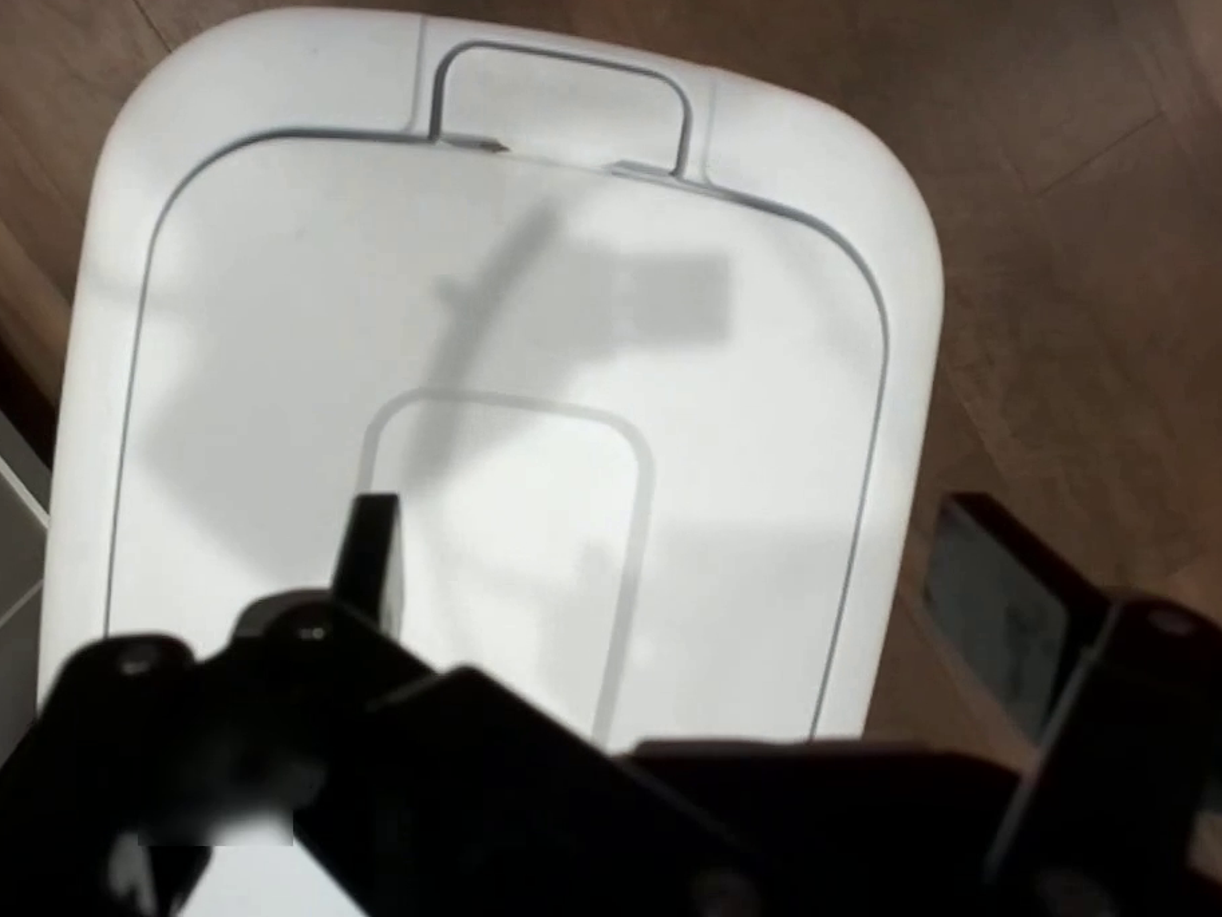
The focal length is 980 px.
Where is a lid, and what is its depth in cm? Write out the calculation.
Location: (533, 343)
Edge pixels: (133, 369), (859, 502)
Apparent span = sqrt((859 - 133)**2 + (502 - 369)**2) = 738 px
Real span ~ 26.0 cm
Depth = focal length * real span / apparent span = 980 * 26.0 / 738 = 34.5 cm
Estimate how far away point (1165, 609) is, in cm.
11.9
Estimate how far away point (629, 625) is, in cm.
36.1
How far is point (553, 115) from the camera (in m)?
0.332
